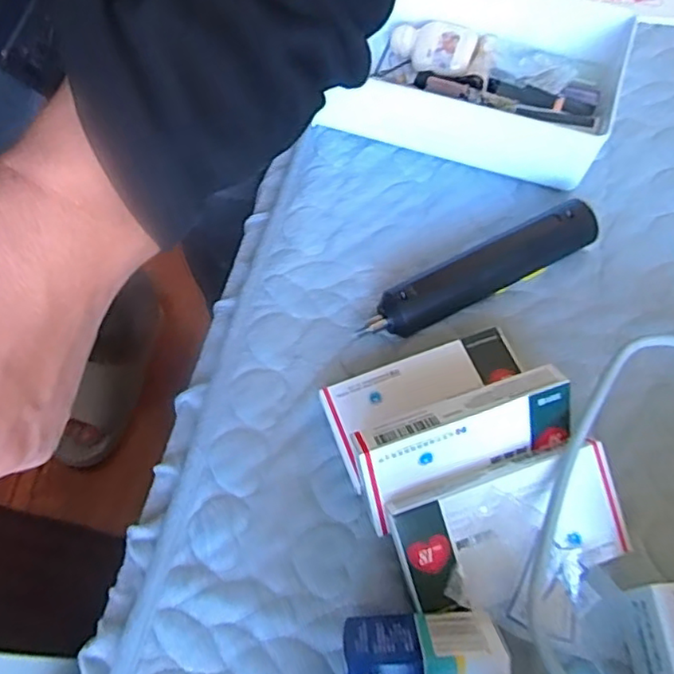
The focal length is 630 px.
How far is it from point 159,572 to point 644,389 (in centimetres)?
32.0

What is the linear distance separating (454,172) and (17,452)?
0.38 metres

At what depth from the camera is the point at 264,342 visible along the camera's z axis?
0.42 m

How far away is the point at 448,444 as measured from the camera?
343mm

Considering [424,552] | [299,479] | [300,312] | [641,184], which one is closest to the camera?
[424,552]

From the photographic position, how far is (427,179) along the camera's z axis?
1.608 feet

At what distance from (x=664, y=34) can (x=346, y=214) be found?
33.6 cm

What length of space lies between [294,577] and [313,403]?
0.11 m

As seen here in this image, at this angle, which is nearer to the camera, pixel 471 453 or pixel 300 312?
pixel 471 453

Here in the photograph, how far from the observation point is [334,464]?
392mm

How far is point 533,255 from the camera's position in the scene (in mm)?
456

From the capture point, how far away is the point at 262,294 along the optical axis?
439 mm

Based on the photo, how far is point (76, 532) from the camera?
80.9 cm

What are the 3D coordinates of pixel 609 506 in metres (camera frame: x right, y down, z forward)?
(0.153, 0.095, 0.352)

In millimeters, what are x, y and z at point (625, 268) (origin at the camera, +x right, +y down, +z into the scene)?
(205, -48, 446)

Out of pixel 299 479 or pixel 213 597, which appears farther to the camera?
pixel 299 479

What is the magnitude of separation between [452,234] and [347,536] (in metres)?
0.23

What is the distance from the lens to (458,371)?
0.40 metres

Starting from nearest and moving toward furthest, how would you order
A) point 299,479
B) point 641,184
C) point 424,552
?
point 424,552 < point 299,479 < point 641,184

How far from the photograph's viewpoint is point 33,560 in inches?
30.25

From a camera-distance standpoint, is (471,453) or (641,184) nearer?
(471,453)

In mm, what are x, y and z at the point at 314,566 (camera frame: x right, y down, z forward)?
(-13, 134, 366)

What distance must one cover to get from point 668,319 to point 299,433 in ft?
0.85
